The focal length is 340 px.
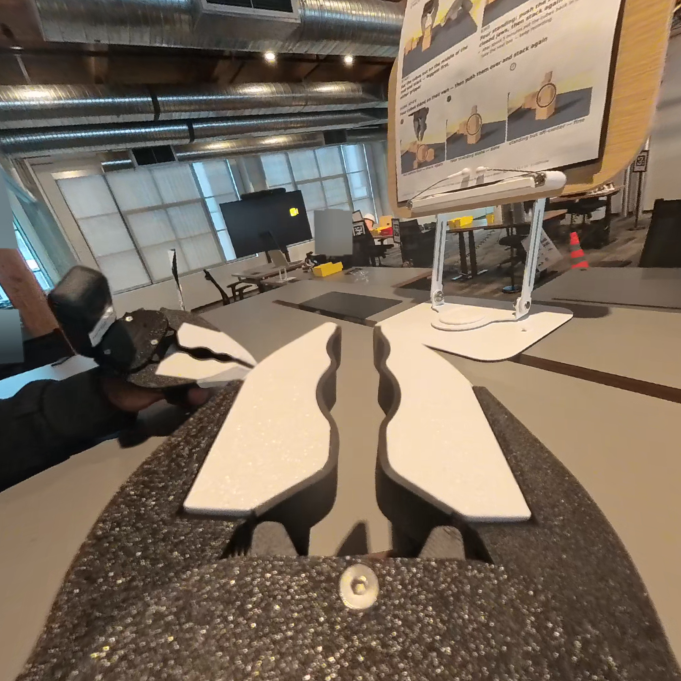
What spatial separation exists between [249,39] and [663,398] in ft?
10.878

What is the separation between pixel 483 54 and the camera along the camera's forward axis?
38.4 centimetres

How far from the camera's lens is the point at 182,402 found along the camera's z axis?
14.71 inches

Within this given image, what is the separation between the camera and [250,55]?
398.9 centimetres

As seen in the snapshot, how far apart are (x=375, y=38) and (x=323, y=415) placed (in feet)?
12.988

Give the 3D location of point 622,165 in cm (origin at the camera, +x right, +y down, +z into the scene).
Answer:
(25.4, -15.6, 29.6)

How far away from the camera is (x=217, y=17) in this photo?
222.1 centimetres

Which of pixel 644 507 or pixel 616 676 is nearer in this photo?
pixel 616 676

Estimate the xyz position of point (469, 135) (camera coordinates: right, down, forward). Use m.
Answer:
(0.159, -0.249, 0.415)

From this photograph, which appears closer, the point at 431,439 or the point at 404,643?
the point at 404,643

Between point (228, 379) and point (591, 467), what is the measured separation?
1.001ft

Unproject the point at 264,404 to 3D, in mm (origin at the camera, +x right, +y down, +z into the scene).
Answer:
(-19, 16, 85)

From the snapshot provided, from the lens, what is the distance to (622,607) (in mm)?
47

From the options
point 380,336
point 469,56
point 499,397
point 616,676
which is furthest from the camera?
point 469,56

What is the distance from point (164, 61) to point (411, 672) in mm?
5239

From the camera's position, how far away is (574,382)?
0.917 ft

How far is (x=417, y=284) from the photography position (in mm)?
3036

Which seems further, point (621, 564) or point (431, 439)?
point (431, 439)

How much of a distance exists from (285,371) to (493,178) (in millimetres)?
412

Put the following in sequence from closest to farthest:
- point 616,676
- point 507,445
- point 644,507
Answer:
point 616,676, point 507,445, point 644,507

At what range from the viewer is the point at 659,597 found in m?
0.134

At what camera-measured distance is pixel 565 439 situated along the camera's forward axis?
0.227 meters

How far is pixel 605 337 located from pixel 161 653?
0.420m
